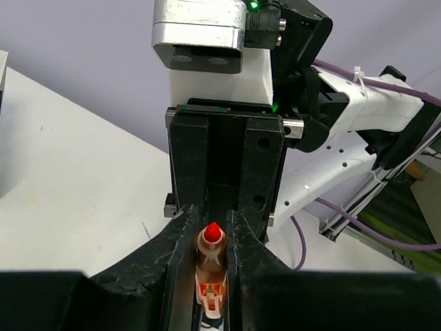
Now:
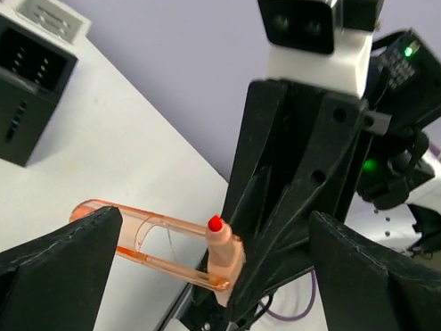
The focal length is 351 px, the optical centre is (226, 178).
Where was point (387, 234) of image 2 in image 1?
[344, 165]
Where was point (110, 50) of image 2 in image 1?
[44, 76]
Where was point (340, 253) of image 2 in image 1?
on the gripper
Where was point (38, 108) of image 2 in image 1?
out of view
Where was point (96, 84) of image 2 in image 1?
[38, 112]
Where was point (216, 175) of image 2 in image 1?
hidden
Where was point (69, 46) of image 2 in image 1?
out of view
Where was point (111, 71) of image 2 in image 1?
[50, 96]
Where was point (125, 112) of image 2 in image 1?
[74, 131]
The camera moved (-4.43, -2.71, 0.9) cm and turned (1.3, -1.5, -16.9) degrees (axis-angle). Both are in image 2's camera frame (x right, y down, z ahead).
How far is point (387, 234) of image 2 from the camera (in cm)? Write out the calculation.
In image 1: (344, 165)
Lens distortion: small
With the camera's turn undone = (344, 165) rotated by (-1.3, 1.5, 16.9) degrees = (352, 209)
Disparity in x = 352 - 387 = -35 px
Pixels from centre = 352 - 226 = 126 px
Depth = (focal length * move right - pixels from centre * move ahead) / disparity = (351 * (-4.43) - 126 * 0.9) / (-35) = (-1554.93 - 113.4) / (-35) = -1668.33 / (-35) = 47.7 cm
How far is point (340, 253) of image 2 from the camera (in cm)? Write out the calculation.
In image 1: it moves with the camera, so can't triangulate
Estimated depth ≈ 10.7 cm
